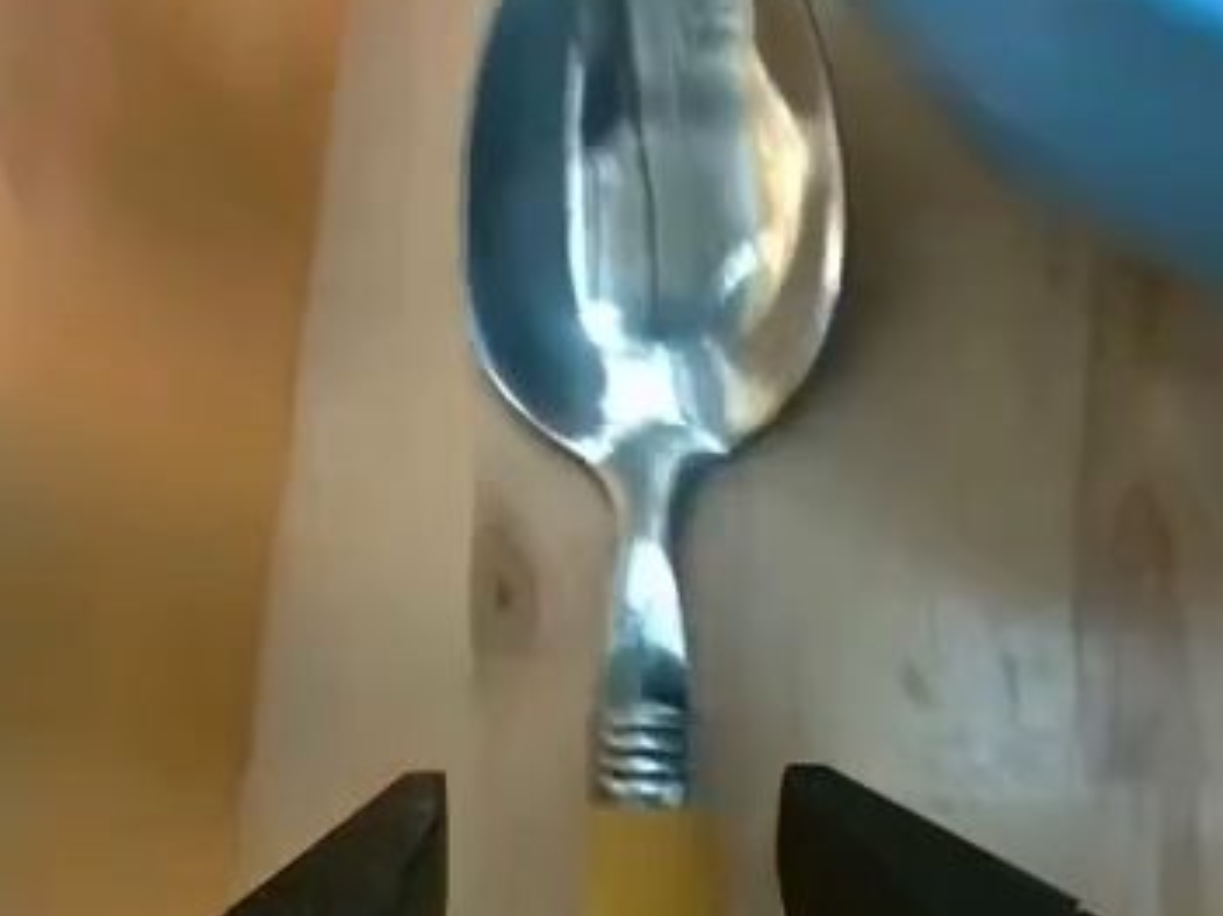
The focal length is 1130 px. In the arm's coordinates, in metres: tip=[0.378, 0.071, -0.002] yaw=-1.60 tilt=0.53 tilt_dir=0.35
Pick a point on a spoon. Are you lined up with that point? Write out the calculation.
Spoon: at (649, 395)
Spot straight below the gripper: (620, 812)
Offset right in the picture ≈ 0.004 m
Offset up in the picture ≈ 0.043 m
Picture right, in the arm's axes = (cos(yaw), sin(yaw)) = (cos(-1.60), sin(-1.60)) = (-0.029, -1.000)
Picture up, in the arm's axes = (-sin(yaw), cos(yaw)) = (1.000, -0.029)
Move = offset right * picture right + offset up * picture up = 0.004 * (-0.029, -1.000) + 0.043 * (1.000, -0.029) = (0.043, -0.005) m
Goal = tip + move = (0.378, 0.071) + (0.043, -0.005) = (0.421, 0.066) m
Distance to move = sqrt(0.043^2 + (-0.005)^2) = 0.043 m
Lined up (within 0.02 m)? 0.043 >= 0.02, so no
